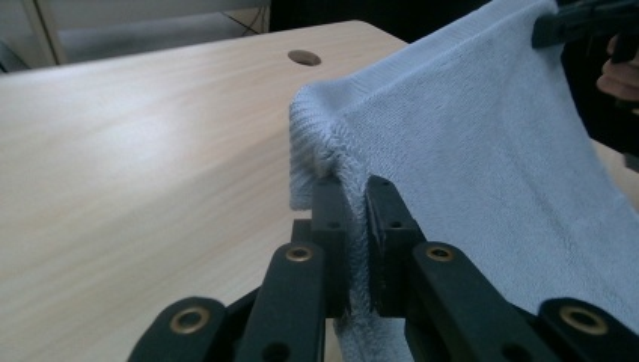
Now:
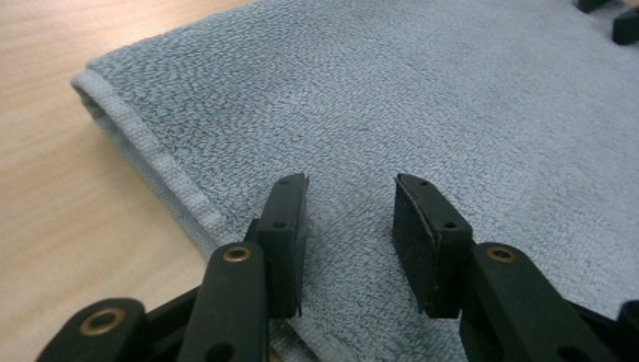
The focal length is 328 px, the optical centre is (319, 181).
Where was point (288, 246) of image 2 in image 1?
on the gripper
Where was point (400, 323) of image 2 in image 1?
out of view
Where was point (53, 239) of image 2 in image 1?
out of view
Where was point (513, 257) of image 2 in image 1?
on the gripper
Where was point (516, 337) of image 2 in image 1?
on the gripper
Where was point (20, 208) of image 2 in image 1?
out of view
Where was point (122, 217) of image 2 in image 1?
out of view
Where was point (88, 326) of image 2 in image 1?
on the gripper
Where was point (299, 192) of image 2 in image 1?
on the gripper
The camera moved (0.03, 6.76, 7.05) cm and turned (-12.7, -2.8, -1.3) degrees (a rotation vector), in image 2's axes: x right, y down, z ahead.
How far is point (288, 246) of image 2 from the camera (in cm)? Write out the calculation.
In image 1: it moves with the camera, so can't triangulate
Depth ~ 7.1 cm
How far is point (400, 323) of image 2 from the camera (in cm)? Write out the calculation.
In image 1: out of view, so can't triangulate
Depth ~ 8.8 cm
